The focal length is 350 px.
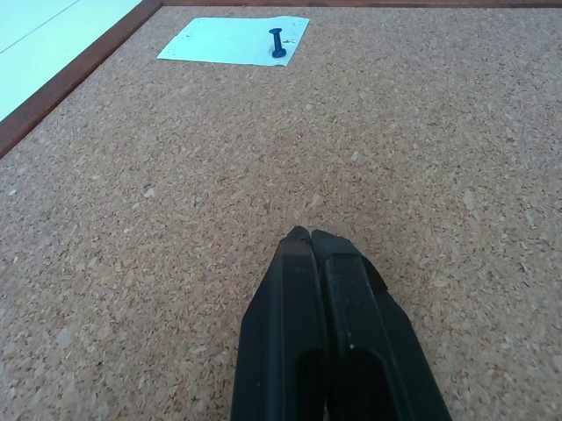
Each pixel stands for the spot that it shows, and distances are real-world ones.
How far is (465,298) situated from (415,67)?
115 millimetres

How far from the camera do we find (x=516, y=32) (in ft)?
0.564

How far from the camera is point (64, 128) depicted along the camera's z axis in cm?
16.1

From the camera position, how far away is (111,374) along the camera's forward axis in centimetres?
9.1

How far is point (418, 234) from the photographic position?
0.107 metres

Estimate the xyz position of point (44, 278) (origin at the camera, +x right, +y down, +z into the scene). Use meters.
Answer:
(-0.077, 0.021, 0.112)

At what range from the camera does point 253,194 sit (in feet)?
0.406

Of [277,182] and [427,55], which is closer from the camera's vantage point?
[277,182]

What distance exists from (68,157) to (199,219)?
0.247 ft

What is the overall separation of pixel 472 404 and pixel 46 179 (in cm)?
16.5

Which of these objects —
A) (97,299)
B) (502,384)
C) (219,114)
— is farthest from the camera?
(219,114)

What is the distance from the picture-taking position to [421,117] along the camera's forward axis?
140mm

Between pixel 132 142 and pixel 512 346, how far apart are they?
0.152 metres

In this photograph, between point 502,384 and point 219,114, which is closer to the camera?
point 502,384

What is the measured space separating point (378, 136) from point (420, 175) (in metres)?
0.025

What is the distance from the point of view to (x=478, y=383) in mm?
81

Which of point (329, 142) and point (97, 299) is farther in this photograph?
point (329, 142)

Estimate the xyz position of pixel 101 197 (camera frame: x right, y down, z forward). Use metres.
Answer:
(-0.068, -0.006, 0.131)

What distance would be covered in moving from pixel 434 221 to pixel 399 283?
0.085 ft

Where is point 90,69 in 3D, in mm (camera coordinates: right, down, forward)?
(-107, -82, 192)

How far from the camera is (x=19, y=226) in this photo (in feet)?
0.415

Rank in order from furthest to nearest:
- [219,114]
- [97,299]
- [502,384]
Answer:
[219,114]
[97,299]
[502,384]

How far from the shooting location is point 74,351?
0.316 feet
